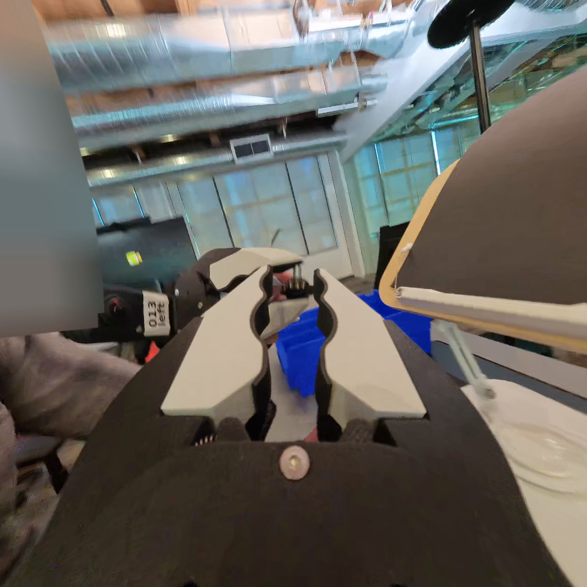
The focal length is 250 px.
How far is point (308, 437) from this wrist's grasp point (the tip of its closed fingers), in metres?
0.287

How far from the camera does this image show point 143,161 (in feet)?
13.490

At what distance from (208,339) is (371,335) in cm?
5.7

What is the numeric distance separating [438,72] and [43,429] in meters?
3.999

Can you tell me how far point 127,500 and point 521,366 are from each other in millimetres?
509

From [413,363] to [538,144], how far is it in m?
0.323

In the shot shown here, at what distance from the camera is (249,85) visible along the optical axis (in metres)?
2.914

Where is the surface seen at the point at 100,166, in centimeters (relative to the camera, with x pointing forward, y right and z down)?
(407.0, -318.6, -210.5)

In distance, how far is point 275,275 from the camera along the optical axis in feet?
0.636

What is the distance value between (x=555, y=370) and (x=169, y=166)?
5020 mm

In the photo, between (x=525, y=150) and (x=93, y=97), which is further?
(x=93, y=97)

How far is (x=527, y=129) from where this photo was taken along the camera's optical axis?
277mm

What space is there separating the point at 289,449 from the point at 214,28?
3.225 m

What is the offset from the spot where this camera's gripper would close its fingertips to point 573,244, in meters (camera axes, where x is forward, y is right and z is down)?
(0.028, 0.205, -0.021)

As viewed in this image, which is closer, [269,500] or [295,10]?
[269,500]

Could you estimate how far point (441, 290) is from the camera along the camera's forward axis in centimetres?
25.4

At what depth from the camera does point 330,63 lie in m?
3.093

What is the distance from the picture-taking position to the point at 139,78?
2268 millimetres

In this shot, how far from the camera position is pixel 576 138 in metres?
0.222

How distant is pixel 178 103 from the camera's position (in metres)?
2.758

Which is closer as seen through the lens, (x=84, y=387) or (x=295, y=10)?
(x=84, y=387)

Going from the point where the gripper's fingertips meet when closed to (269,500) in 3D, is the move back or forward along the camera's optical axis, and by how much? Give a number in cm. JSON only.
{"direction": "back", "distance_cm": 10.8}

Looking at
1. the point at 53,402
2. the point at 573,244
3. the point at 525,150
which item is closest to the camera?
the point at 573,244

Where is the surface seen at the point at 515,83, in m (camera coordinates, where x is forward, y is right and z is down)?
(3.782, 3.401, -3.232)

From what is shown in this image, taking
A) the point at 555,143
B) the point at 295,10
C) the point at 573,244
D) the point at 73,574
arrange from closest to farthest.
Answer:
the point at 73,574 < the point at 573,244 < the point at 555,143 < the point at 295,10

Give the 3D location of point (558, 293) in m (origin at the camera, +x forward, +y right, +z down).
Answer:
(0.171, 0.185, 0.000)

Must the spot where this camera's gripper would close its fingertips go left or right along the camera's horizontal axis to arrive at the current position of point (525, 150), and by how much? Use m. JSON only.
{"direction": "right", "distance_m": 0.245}
